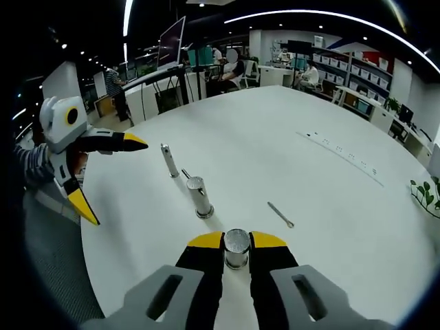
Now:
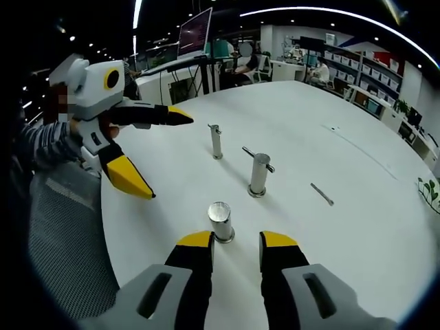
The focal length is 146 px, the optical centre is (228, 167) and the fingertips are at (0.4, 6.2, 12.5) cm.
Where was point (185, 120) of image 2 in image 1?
[140, 146]
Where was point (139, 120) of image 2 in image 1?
[101, 148]
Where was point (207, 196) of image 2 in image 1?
[160, 216]
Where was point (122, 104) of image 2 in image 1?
[85, 134]
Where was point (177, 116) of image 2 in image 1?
[133, 143]
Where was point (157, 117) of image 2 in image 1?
[116, 144]
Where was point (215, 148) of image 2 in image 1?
[169, 167]
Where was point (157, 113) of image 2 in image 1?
[115, 141]
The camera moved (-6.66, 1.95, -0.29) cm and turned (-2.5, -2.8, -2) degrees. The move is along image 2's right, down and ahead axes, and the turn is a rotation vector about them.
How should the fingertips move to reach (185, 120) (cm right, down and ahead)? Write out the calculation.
Same point in image 1: (140, 146)
Lens distortion: too large to triangulate
Depth by eye ≈ 20.9 cm
Right of the camera ≈ -6.6 cm
Down from the camera ≈ -7.3 cm
Offset = (right, down, depth) − fingertips = (-6.6, -7.3, 20.9) − (0.4, 6.2, 12.5) = (-7.0, -13.5, 8.4) cm
Would closing now pinch that exact spot? no
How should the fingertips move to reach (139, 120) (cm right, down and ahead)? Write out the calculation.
Same point in image 1: (101, 148)
Lens distortion: too large to triangulate
Depth by eye ≈ 17.8 cm
Right of the camera ≈ -13.1 cm
Down from the camera ≈ -7.0 cm
Offset = (right, down, depth) − fingertips = (-13.1, -7.0, 17.8) − (0.4, 6.2, 12.5) = (-13.5, -13.2, 5.3) cm
Would closing now pinch that exact spot? no
